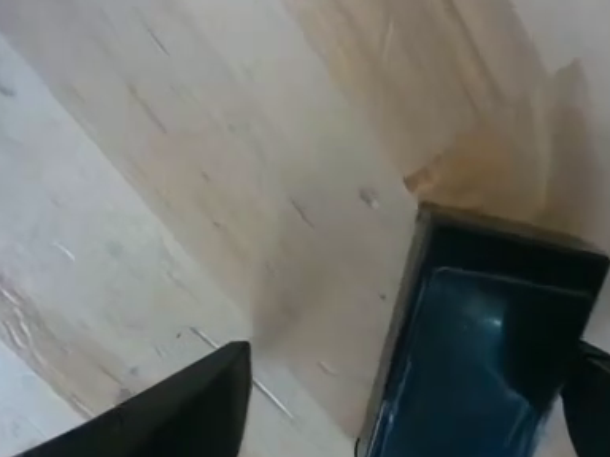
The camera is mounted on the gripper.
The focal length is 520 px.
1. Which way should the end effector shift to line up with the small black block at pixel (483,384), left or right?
right
